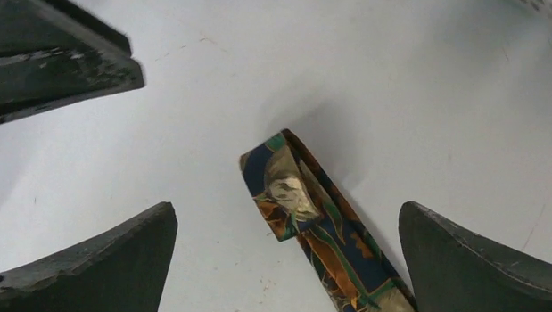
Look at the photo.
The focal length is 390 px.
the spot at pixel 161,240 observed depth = 13 centimetres.
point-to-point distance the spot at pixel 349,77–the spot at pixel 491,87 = 10 centimetres.
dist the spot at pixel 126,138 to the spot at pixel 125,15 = 12 centimetres.
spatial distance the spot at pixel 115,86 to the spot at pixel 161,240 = 9 centimetres.
